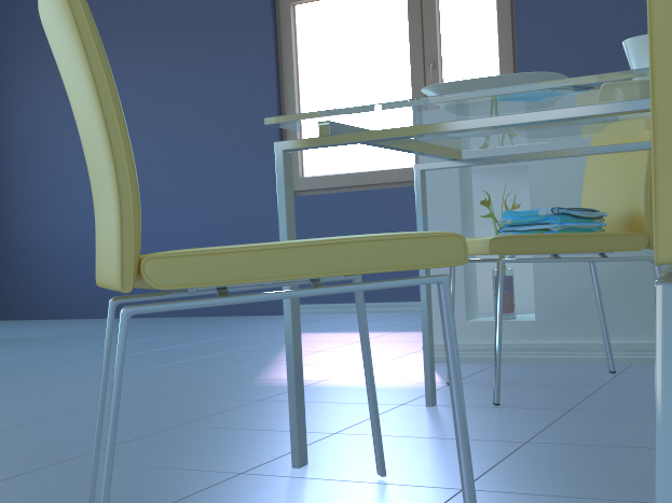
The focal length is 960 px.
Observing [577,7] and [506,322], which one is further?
[577,7]

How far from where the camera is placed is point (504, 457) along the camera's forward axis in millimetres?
1621

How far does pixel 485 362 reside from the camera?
292cm

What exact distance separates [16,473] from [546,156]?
4.04 feet

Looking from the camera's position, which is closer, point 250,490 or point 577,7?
point 250,490

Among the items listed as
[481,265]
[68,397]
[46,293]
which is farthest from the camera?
[46,293]

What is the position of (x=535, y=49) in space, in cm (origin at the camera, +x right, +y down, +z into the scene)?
(104, -106, 507)

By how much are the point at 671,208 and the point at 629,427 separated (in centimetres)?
90

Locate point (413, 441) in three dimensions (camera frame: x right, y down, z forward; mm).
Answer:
(146, 358, 1794)

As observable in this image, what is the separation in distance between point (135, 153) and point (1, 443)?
4435mm

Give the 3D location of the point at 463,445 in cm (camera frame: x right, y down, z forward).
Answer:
(15, 23, 115)

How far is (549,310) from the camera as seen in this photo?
2.85 m

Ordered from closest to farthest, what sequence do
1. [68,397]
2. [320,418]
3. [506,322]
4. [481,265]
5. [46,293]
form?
1. [320,418]
2. [68,397]
3. [506,322]
4. [481,265]
5. [46,293]

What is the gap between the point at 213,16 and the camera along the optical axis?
5.95m

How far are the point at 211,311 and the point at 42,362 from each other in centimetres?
240

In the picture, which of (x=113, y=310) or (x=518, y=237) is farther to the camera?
(x=518, y=237)

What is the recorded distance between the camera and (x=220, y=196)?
5.96 meters

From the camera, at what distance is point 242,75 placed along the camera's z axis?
587cm

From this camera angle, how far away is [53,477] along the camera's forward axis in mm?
1624

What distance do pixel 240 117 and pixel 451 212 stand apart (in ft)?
10.3

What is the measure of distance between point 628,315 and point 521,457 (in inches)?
49.4

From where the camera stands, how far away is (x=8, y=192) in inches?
266

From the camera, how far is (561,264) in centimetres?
283
